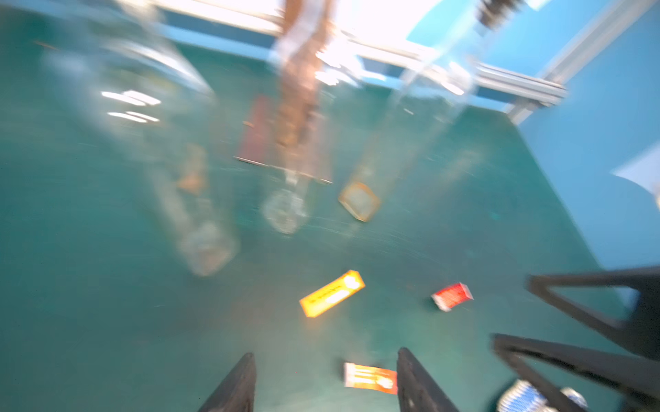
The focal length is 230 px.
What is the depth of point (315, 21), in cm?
22.4
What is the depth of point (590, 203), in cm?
50.6
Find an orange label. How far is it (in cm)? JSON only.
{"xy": [315, 304], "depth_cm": 27.8}
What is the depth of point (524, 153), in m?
0.565
